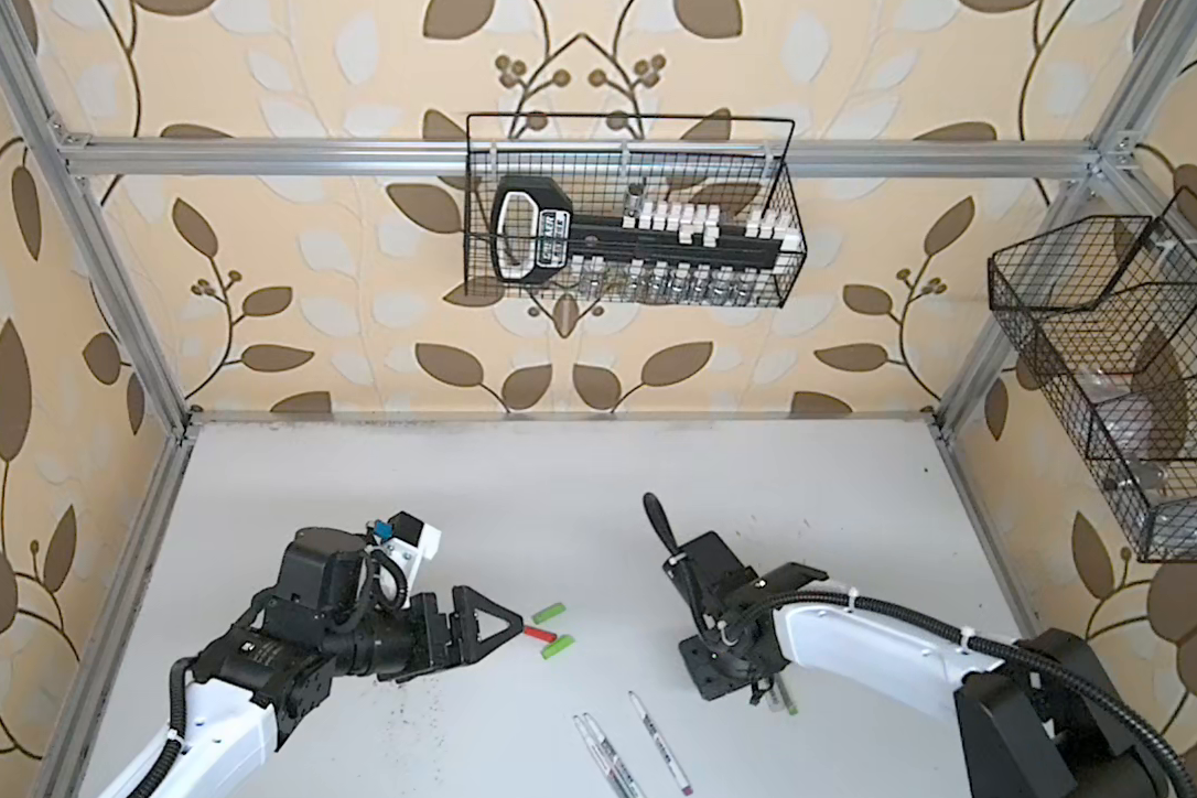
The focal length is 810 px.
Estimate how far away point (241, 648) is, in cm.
59.0
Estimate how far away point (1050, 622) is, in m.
1.043
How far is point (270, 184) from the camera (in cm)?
99.4
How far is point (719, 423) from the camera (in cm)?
123.1
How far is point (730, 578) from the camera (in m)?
0.754
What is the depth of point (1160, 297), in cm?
82.0
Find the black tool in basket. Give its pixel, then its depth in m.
(539, 234), 0.860 m
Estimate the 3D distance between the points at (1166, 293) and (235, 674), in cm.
93.8
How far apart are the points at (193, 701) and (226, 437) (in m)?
0.776
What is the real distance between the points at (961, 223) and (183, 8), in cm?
94.0
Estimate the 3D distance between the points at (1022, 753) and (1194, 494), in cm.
30.7
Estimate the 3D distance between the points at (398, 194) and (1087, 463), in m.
0.804
